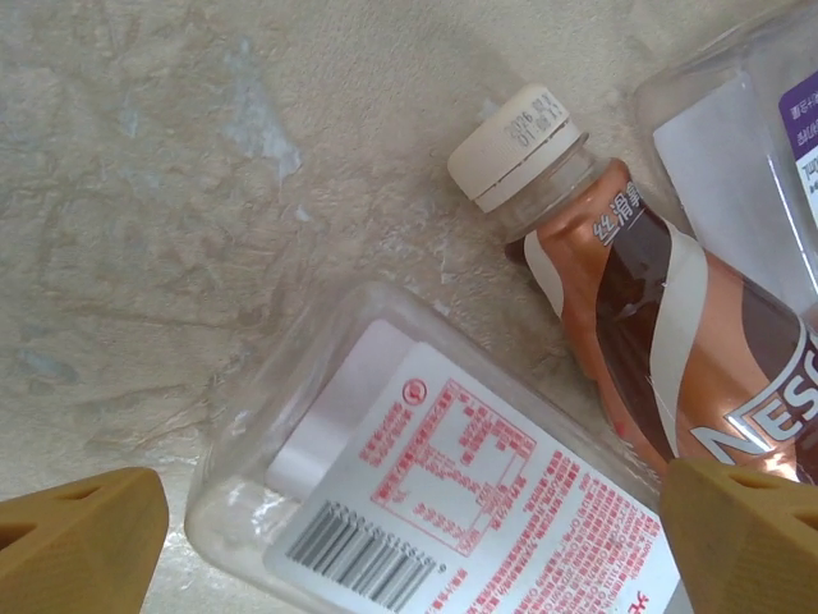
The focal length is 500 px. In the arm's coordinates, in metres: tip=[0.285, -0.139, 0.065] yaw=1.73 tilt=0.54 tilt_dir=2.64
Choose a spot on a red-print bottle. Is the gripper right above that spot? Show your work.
Red-print bottle: pixel (435, 500)
Where the gripper would land: (404, 481)
Gap right in the image ≈ 0.006 m
Gap up in the image ≈ -0.005 m
Image right, in the arm's axes = (cos(yaw), sin(yaw)) = (cos(1.73), sin(1.73)) = (-0.159, 0.987)
Image up, in the arm's axes = (-sin(yaw), cos(yaw)) = (-0.987, -0.159)
Move = gap right × image right + gap up × image up = 0.006 × (-0.159, 0.987) + (-0.005) × (-0.987, -0.159) = (0.004, 0.007) m
New position = tip + move = (0.285, -0.139) + (0.004, 0.007) = (0.289, -0.132) m
Length of the move = √(0.004² + 0.007²) = 0.008 m
Lined up (within 0.02 m)? 0.008 < 0.02, so yes
